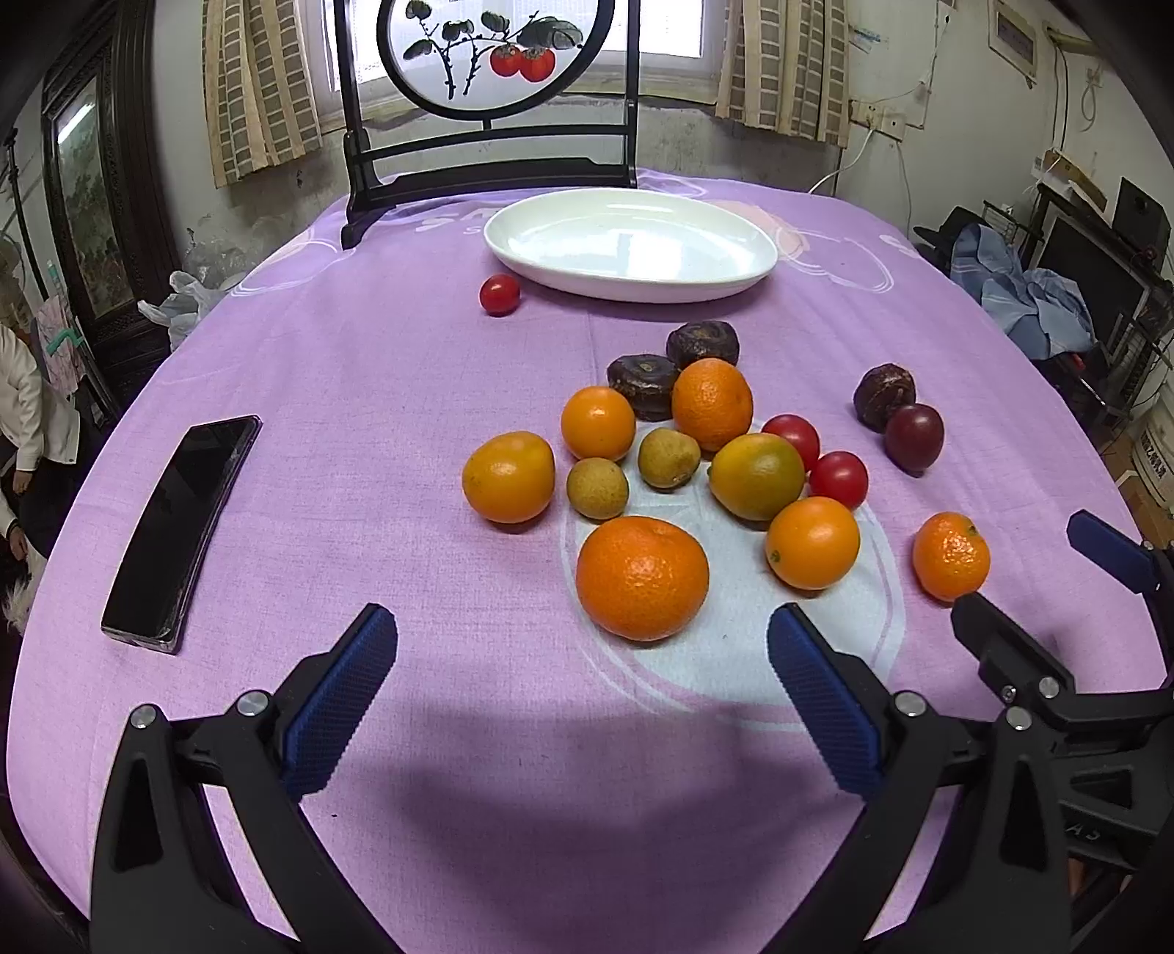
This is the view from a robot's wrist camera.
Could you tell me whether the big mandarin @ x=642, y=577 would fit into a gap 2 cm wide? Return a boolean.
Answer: False
